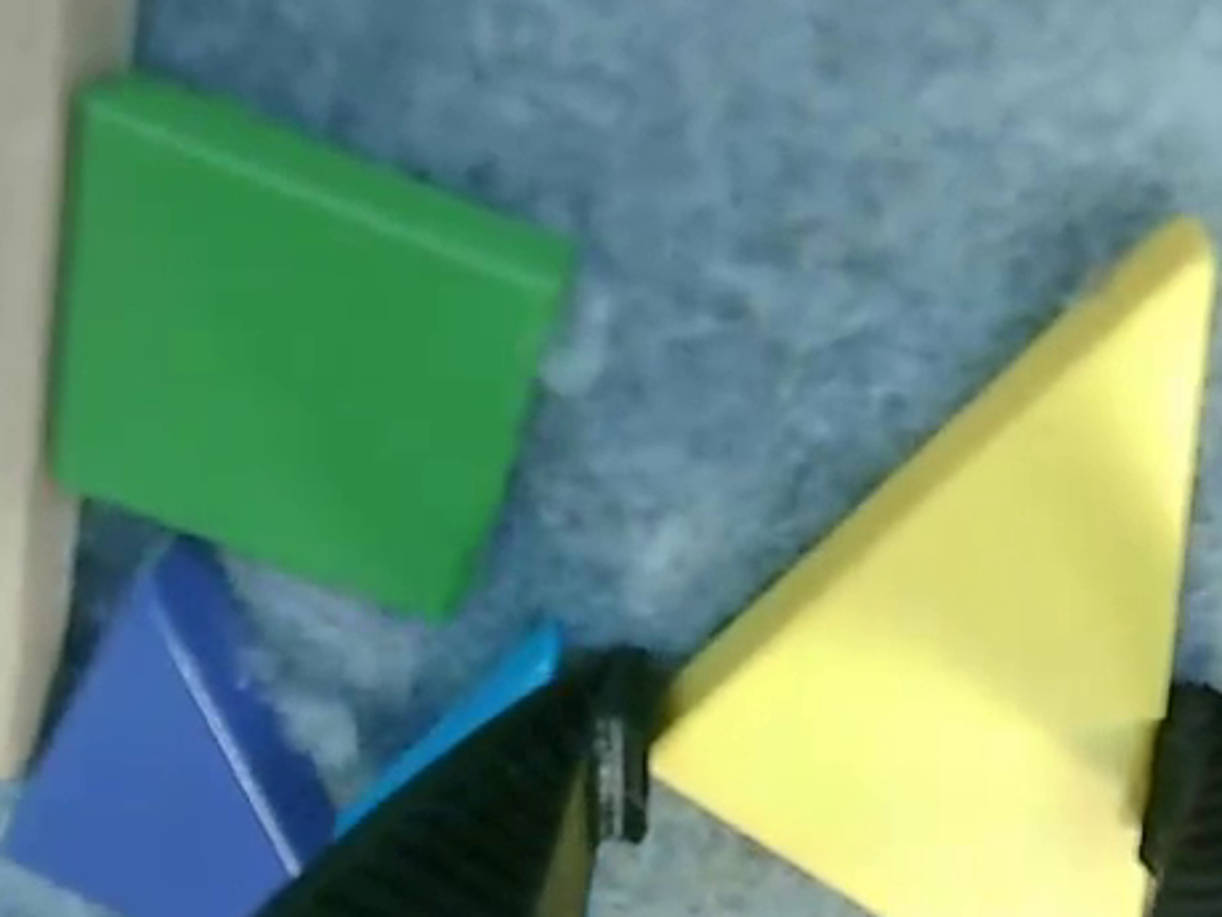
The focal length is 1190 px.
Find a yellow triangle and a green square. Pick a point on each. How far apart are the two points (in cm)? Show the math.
Yellow triangle: at (925, 713), depth ≈ 10.9 cm
Green square: at (301, 344), depth ≈ 9.3 cm
Gap across the image ≈ 6.0 cm
Depth gap = 10.9 − 9.3 = 1.6 cm
Total distance = √(gap across the image² + depth gap²) = √(6.0² + 1.6²) = 6.2 cm
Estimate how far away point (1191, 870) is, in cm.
9.1
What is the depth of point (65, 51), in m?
0.09
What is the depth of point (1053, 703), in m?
0.11
